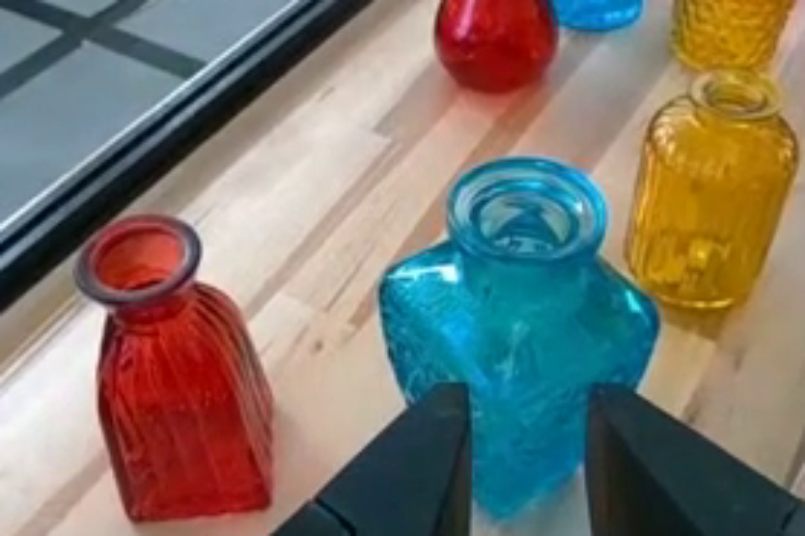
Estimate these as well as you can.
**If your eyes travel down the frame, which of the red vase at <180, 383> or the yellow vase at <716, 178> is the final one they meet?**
the red vase

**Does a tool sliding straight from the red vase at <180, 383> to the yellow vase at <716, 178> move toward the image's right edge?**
yes

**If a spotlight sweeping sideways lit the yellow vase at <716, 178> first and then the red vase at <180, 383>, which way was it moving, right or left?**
left

